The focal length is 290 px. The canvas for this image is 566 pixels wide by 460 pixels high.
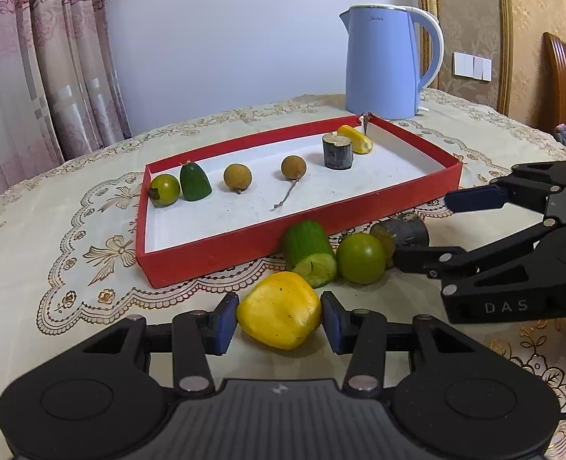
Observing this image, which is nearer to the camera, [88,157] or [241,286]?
[241,286]

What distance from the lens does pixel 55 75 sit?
589mm

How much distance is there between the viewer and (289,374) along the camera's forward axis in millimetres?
145

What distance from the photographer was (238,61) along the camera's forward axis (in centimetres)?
106.4

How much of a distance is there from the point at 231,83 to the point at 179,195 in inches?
39.58

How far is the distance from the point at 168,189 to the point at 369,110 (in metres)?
0.413

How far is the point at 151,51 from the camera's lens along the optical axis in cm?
99.4

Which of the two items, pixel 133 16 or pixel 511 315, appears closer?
pixel 511 315

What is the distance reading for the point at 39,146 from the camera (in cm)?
60.8

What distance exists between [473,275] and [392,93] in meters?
0.478

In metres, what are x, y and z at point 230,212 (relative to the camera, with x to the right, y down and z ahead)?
(-0.051, -0.017, 0.276)

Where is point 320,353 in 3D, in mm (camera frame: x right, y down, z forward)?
(22, 71, 156)

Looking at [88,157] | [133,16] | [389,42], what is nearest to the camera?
[389,42]

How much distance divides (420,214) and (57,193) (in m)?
0.539

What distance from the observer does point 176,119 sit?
46.98 inches

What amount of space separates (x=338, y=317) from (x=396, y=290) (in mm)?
97

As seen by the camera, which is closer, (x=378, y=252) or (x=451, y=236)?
(x=378, y=252)

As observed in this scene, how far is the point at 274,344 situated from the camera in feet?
0.454

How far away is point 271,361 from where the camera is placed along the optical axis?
154 mm

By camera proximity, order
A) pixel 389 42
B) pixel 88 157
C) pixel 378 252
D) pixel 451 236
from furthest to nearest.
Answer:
pixel 88 157 > pixel 389 42 > pixel 451 236 > pixel 378 252

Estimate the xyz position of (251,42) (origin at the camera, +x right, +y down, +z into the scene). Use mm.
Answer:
(-130, -781, 1019)

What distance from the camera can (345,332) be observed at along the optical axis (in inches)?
3.87

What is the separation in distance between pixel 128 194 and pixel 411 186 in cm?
33.5
